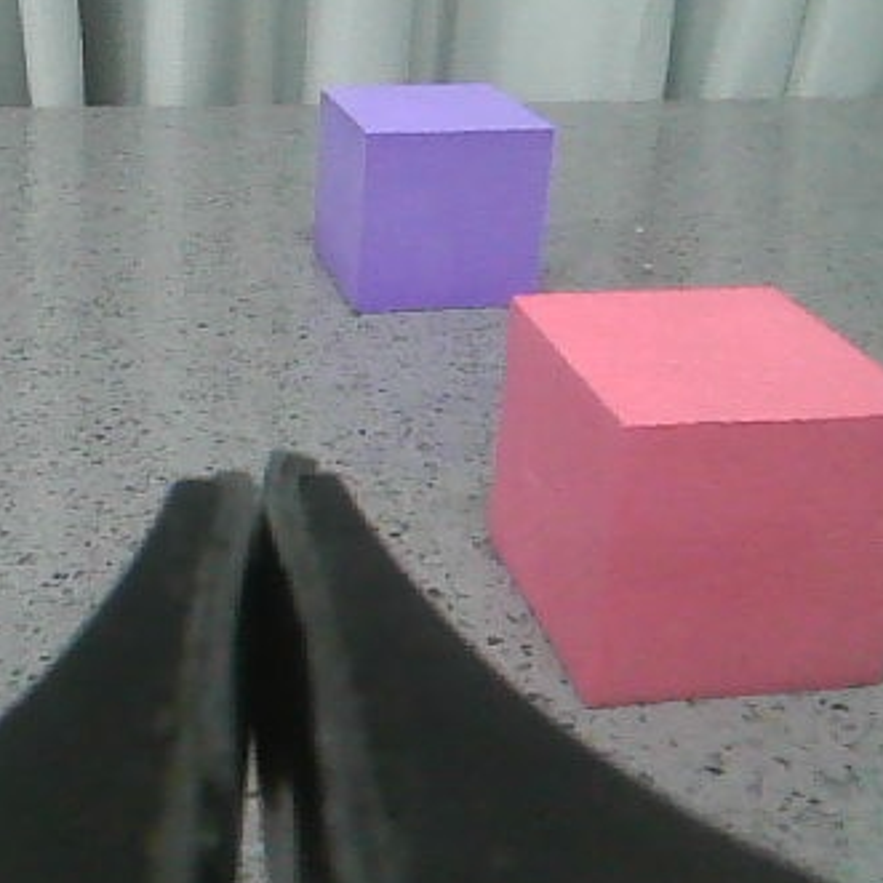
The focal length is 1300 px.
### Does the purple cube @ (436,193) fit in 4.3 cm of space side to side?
no

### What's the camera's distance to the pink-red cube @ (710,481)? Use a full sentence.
The distance between the lens and the pink-red cube @ (710,481) is 22.9 cm.

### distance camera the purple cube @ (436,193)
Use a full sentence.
The photo places the purple cube @ (436,193) at a depth of 40.2 cm.

